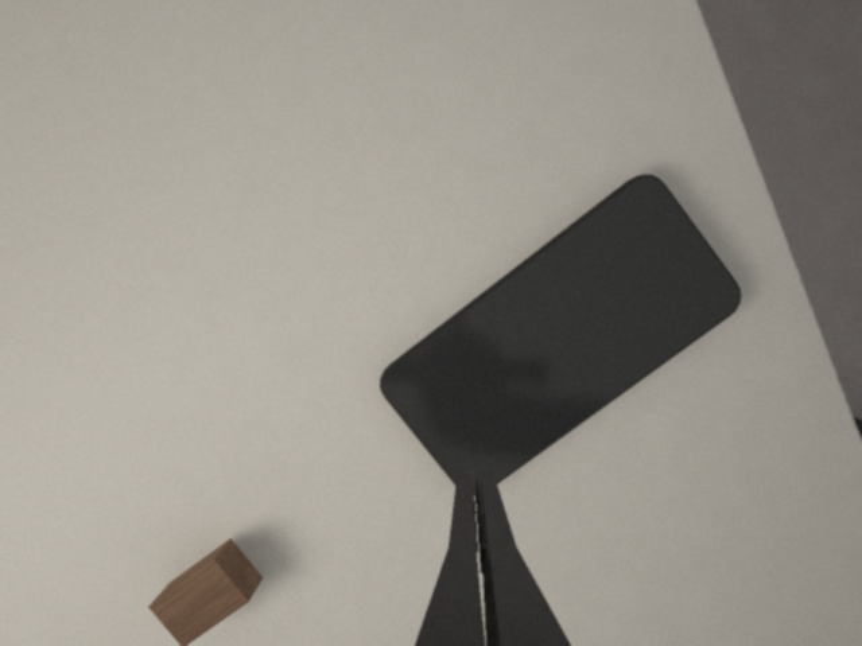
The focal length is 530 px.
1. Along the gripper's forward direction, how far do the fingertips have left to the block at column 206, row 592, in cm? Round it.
4cm
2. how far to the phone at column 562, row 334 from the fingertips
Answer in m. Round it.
0.12m
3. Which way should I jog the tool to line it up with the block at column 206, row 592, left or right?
Left
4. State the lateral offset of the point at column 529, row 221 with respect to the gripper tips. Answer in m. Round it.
Right by 0.03m
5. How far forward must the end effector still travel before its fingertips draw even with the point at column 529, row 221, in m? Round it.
0.14m
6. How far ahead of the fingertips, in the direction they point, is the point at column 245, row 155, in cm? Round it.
16cm
